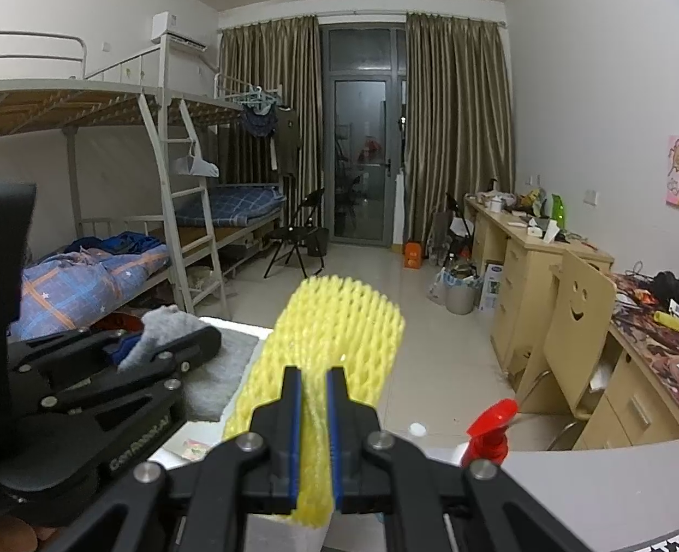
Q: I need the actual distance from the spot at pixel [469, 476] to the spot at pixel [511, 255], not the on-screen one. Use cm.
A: Close to 189.7 cm.
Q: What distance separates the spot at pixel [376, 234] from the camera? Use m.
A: Somewhere near 3.887 m.
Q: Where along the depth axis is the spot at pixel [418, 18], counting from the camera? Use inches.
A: Approximately 109.2 in.
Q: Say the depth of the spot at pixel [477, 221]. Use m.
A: It's 2.629 m away.
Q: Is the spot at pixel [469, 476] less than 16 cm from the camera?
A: Yes
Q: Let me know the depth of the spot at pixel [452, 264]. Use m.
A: Maybe 2.485 m.
